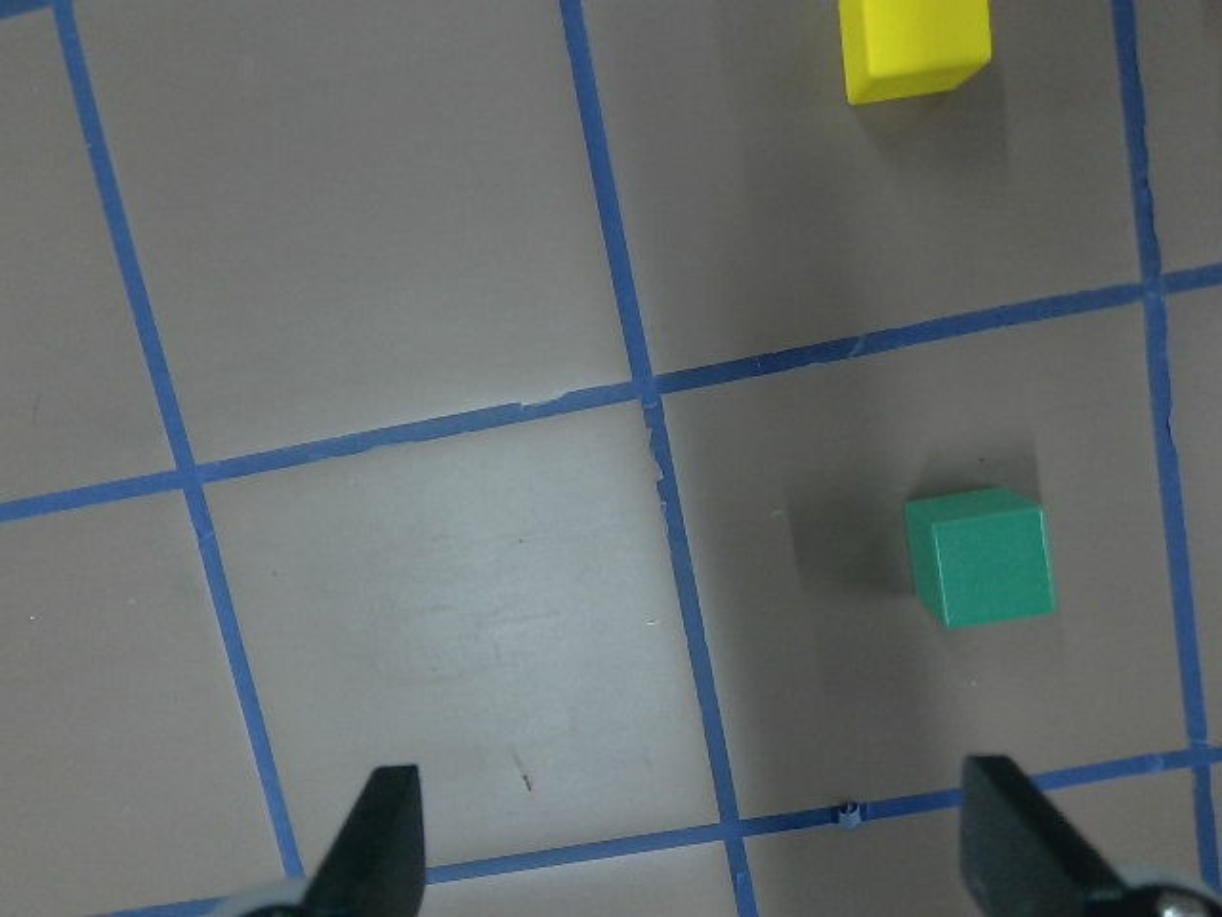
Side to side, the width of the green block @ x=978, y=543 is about 6 centimeters.
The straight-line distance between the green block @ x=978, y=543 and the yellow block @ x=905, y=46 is 21 centimeters.
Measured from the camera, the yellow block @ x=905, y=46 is 36 centimeters away.
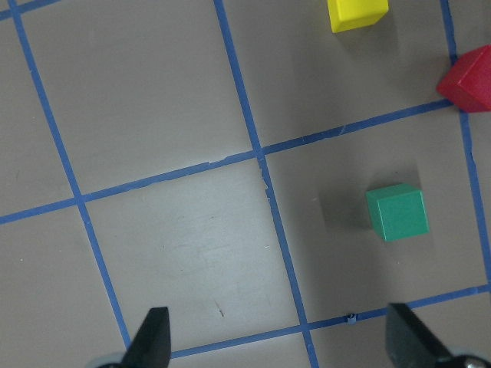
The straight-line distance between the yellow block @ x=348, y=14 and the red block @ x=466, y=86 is 14 centimeters.
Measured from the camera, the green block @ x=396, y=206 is 39 centimeters away.
